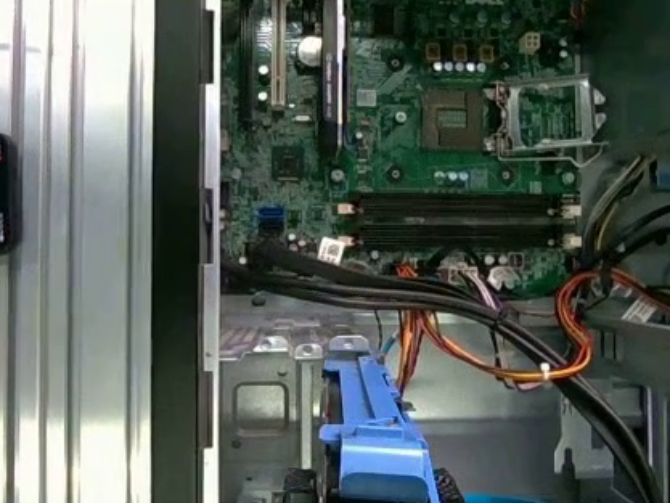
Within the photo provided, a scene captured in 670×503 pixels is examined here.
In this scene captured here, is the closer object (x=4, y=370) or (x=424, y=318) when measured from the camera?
(x=424, y=318)

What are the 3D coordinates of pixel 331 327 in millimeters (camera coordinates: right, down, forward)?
(-2, 50, 423)

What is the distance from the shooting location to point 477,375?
440 mm

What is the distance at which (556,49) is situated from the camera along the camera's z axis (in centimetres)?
42.8

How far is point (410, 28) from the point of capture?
0.42 m

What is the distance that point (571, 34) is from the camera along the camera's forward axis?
0.43 m

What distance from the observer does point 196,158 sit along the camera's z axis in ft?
0.85

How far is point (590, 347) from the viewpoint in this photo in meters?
0.36

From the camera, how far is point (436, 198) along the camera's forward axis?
41.9 centimetres

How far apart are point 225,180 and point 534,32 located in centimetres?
22.6

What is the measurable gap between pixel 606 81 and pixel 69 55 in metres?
0.35

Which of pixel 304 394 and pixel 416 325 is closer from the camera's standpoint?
pixel 416 325

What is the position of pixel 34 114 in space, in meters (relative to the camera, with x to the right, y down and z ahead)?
(-0.203, -0.092, 0.425)

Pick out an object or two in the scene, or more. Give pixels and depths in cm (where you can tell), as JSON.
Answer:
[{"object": "disk", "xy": [378, 462], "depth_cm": 12.7}, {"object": "orange cables", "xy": [522, 375]}]

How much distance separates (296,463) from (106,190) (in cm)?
22.3

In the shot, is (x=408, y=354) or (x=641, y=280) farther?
(x=641, y=280)

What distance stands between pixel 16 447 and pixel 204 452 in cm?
22.9

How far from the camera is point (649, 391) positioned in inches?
13.49
